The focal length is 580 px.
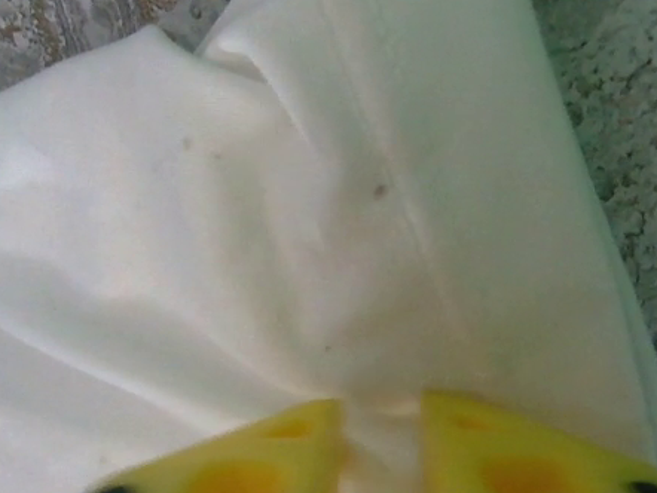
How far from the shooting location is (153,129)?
96 mm

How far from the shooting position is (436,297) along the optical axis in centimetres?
8.4

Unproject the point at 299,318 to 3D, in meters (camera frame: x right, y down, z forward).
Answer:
(-0.004, 0.011, 0.094)

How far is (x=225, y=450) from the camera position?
0.08 m

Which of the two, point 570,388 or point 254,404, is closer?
point 570,388

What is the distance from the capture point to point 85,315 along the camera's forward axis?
0.386 feet

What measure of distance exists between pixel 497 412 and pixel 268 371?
38 mm

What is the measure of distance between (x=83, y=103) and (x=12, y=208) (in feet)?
0.10

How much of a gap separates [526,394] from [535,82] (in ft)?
0.15

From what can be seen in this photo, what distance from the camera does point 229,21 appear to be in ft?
0.28

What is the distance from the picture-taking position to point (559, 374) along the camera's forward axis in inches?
3.22

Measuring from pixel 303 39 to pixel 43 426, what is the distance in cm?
9.9

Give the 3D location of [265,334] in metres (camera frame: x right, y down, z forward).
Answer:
(-0.010, 0.014, 0.097)

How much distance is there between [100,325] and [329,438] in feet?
0.19

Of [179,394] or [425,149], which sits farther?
[179,394]

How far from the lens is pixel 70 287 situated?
11.8 centimetres

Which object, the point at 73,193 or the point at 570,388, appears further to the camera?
the point at 73,193

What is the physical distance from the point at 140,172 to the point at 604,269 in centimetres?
7.5

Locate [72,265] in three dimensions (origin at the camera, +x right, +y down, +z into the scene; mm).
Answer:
(-49, 3, 117)

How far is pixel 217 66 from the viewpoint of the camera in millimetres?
88

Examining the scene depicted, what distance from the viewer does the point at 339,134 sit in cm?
7.9
